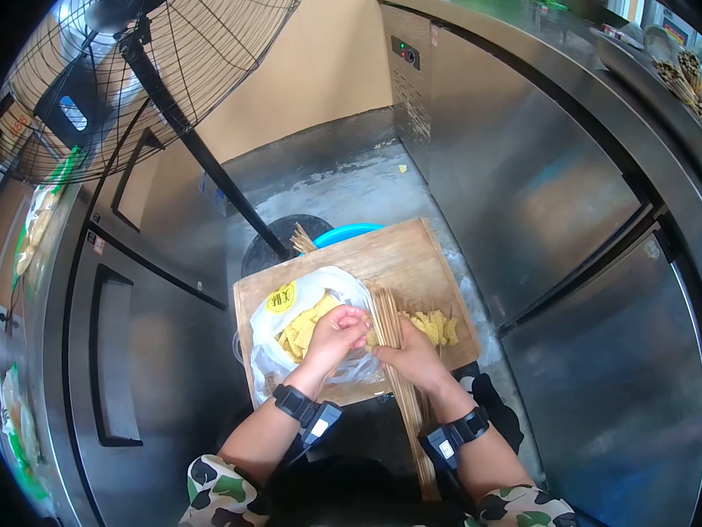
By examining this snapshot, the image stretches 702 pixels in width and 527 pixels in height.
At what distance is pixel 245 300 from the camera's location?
1.979 feet

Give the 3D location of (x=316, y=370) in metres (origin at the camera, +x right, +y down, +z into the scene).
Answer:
(-0.047, 0.142, 0.339)

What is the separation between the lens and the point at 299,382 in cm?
32.7

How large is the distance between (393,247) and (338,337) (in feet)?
0.91

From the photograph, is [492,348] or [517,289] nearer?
[517,289]

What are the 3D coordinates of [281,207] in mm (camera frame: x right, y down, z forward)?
(-320, -257, 1195)

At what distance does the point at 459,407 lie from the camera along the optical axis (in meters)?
0.28

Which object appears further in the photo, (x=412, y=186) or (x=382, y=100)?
(x=412, y=186)

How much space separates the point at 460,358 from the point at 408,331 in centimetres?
19.9

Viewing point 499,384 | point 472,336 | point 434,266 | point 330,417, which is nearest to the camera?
point 330,417

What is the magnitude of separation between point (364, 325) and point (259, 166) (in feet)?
3.26

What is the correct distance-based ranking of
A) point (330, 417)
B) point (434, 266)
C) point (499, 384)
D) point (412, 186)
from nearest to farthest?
1. point (330, 417)
2. point (434, 266)
3. point (499, 384)
4. point (412, 186)

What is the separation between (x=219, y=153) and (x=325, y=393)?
0.93 m

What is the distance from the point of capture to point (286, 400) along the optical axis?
30.9 cm

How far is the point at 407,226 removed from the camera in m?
0.60

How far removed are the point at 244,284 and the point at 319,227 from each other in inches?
19.47

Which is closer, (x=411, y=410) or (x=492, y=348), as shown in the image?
(x=411, y=410)

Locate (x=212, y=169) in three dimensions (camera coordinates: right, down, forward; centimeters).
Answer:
(-33.2, -22.2, 55.5)

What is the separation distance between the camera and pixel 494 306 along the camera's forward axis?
66.7cm

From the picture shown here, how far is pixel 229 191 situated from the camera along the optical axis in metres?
0.63

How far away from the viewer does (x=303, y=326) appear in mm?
506

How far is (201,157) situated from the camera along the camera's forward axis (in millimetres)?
509

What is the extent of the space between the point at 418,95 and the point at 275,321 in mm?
742
